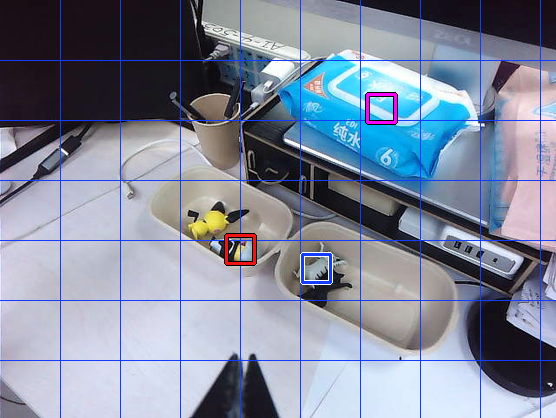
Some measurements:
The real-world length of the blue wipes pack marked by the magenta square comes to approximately 191 millimetres.
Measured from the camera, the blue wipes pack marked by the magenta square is 430 millimetres away.
